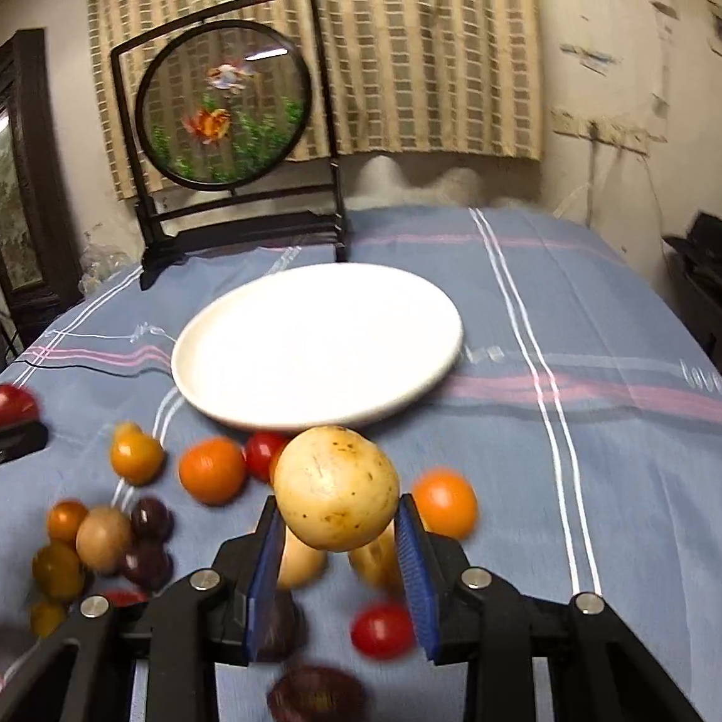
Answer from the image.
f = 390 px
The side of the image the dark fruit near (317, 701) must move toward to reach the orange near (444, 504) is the right.
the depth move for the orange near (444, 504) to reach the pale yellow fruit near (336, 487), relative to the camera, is closer
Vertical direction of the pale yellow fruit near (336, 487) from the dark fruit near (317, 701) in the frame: up
